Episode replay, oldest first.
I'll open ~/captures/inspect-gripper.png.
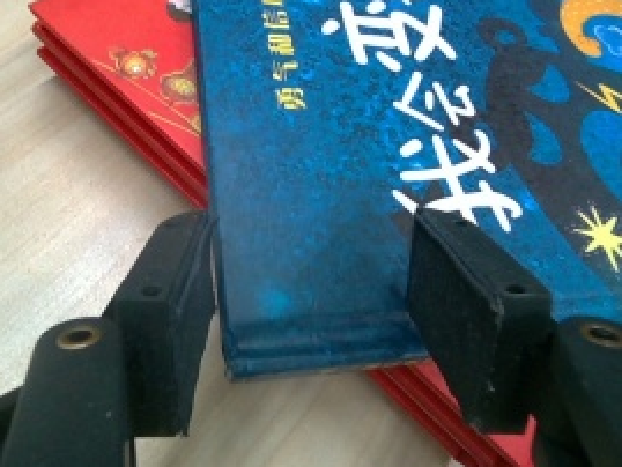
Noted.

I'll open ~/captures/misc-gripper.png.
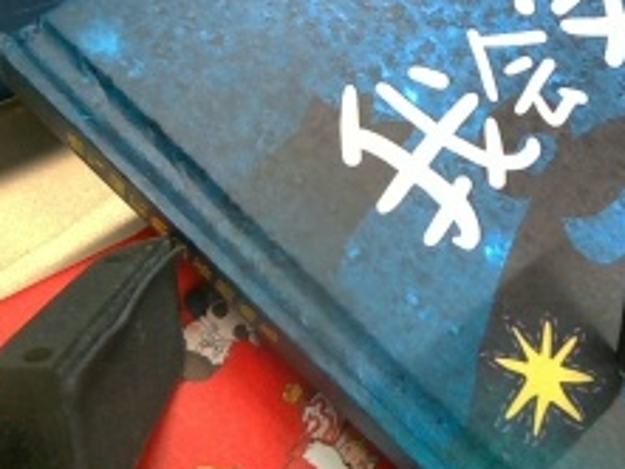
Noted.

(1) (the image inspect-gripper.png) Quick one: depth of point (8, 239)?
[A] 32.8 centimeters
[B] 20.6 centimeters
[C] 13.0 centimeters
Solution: [C]
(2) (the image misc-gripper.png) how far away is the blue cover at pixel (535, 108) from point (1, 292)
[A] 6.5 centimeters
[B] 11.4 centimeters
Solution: [B]
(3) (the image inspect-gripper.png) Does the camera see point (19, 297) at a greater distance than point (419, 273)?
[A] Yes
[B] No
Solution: [A]
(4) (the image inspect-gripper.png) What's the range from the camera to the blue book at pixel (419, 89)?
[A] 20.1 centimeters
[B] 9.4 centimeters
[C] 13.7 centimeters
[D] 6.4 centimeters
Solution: [C]
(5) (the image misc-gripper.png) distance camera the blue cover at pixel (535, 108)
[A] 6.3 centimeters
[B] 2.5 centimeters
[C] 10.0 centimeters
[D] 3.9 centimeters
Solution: [C]
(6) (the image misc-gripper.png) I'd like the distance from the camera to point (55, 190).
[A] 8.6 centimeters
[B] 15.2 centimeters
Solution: [B]
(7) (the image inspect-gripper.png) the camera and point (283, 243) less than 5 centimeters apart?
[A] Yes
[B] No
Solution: [B]
